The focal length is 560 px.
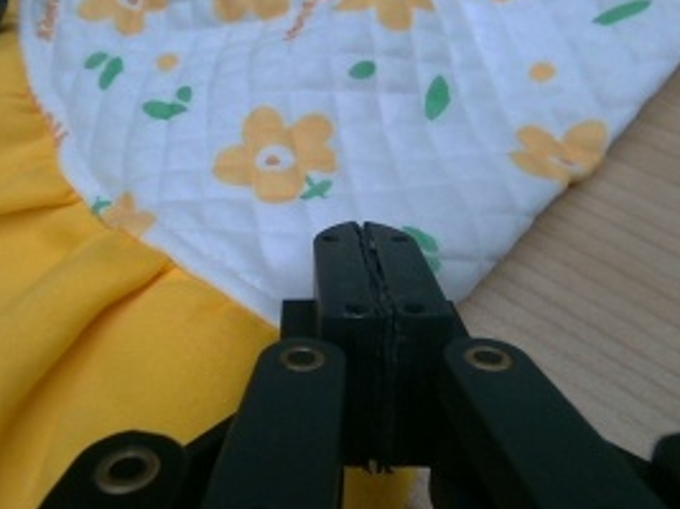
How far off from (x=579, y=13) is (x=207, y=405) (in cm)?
14.5

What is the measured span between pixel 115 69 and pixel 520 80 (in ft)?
0.383

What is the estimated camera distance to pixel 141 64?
0.161m

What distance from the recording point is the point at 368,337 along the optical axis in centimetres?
7.6

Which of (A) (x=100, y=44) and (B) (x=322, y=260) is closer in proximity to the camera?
(B) (x=322, y=260)

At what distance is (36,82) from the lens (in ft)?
0.530

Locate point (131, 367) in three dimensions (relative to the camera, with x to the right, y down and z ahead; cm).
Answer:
(-3.7, 2.0, 9.8)

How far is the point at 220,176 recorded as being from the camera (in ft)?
0.388

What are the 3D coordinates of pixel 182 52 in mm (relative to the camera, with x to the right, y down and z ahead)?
(-48, -61, 162)

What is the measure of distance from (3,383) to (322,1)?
129 millimetres

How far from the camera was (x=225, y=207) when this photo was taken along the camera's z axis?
111mm

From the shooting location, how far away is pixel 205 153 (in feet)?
0.422

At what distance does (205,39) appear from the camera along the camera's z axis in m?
0.164

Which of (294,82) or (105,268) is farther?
(294,82)

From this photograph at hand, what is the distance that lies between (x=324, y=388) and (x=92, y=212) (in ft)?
0.279

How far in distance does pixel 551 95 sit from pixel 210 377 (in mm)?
113

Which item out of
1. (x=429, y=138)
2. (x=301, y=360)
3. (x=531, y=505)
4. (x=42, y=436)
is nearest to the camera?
(x=531, y=505)

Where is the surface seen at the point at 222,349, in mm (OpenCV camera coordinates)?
(-21, 17, 98)

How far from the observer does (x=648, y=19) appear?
0.151 m

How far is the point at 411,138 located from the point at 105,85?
91 millimetres

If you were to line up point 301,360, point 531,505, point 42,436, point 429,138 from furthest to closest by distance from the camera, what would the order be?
1. point 429,138
2. point 42,436
3. point 301,360
4. point 531,505

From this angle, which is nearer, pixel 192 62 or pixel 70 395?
pixel 70 395

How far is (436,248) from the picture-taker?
0.109 meters
